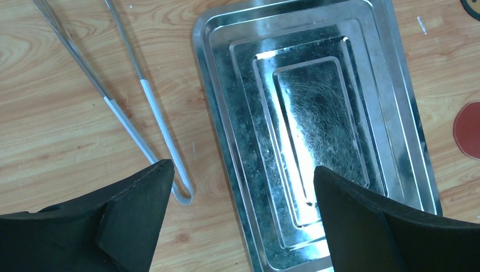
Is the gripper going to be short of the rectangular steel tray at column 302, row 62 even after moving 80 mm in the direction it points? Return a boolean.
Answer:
true
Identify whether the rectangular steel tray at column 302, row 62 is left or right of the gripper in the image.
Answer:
right
